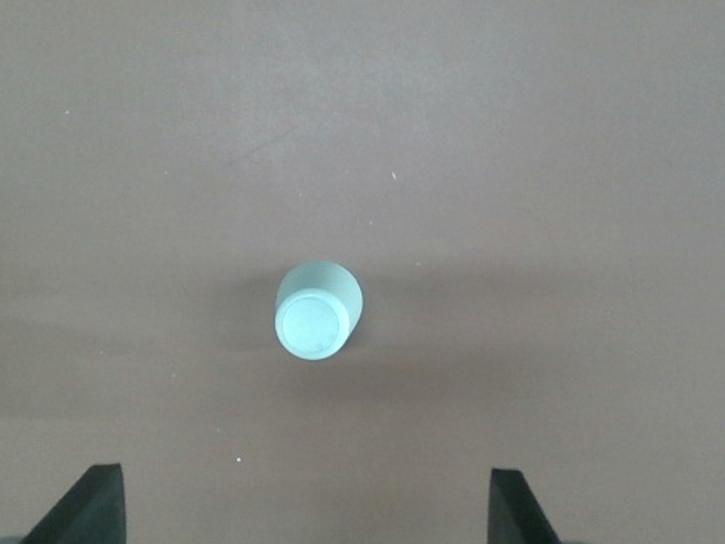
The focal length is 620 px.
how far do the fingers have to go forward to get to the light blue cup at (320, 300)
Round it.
~0.30 m.
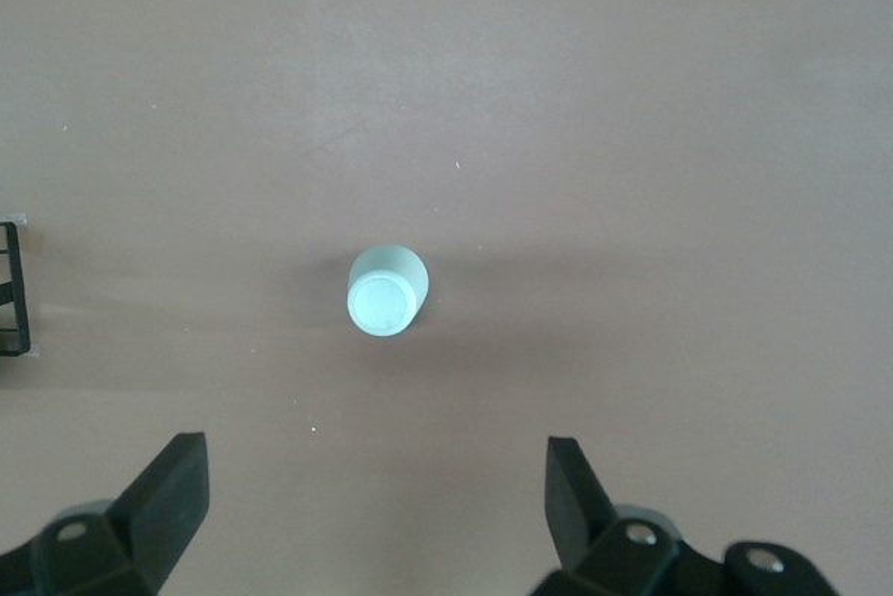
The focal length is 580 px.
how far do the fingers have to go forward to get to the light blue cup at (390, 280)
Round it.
~0.30 m.
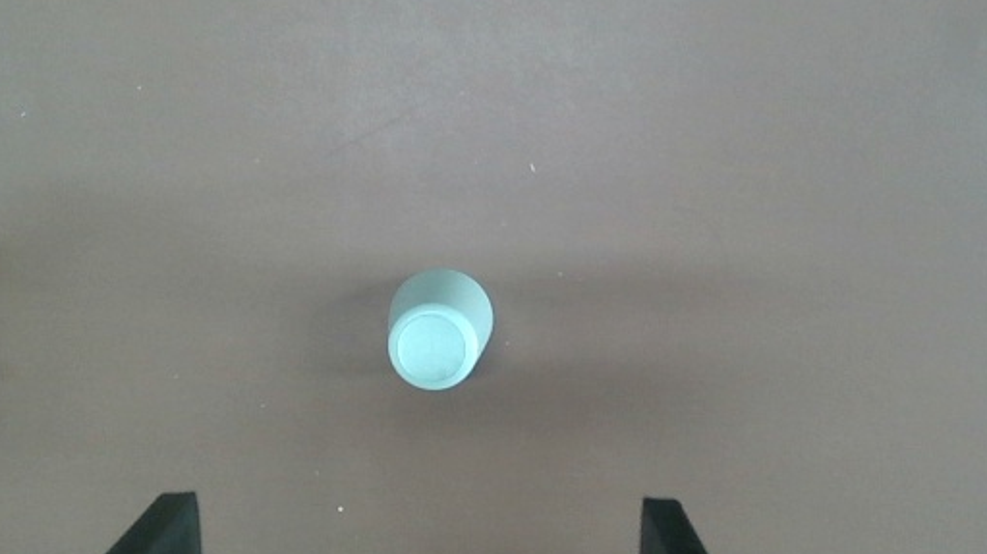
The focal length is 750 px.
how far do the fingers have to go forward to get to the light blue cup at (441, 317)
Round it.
~0.30 m.
